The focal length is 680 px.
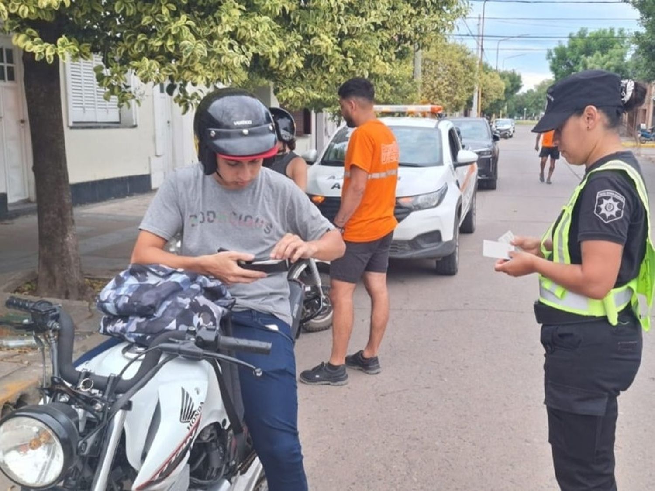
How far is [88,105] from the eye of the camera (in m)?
12.3

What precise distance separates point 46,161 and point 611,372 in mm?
5007

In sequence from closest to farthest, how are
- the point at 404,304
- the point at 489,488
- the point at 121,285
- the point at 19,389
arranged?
the point at 121,285 → the point at 489,488 → the point at 19,389 → the point at 404,304

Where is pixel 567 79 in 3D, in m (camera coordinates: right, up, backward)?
(0.84, 0.59, -2.41)

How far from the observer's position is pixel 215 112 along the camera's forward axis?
7.66ft

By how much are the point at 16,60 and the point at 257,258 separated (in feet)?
32.8

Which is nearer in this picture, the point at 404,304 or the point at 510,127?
the point at 404,304

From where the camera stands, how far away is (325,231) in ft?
8.75

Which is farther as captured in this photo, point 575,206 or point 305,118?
point 305,118

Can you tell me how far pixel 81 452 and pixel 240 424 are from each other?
0.82 m

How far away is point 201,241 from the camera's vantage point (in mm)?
2529

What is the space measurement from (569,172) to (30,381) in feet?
67.1

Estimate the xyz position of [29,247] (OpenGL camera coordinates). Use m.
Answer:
(-3.68, -0.03, -8.45)

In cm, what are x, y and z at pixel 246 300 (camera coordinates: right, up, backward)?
(-30, -20, -255)

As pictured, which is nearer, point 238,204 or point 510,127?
point 238,204

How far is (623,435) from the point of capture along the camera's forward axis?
4082 mm

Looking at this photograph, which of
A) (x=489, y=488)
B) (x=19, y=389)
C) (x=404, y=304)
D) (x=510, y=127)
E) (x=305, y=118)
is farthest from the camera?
(x=510, y=127)

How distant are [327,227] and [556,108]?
942 mm

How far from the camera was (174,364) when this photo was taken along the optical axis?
2.08 meters

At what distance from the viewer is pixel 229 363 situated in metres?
2.27

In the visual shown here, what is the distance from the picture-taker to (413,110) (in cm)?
1166

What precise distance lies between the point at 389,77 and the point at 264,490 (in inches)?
395

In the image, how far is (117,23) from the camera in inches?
187
